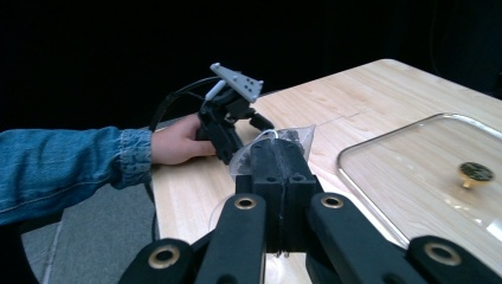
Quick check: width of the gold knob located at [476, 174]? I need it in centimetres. Just about 3.3 centimetres.
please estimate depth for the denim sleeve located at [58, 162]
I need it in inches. It's roughly 13.5 inches from the lens.
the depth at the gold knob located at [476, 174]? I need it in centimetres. About 30.0 centimetres from the camera.
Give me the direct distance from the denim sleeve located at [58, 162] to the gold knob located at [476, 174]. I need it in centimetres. That's roughly 52.4 centimetres.
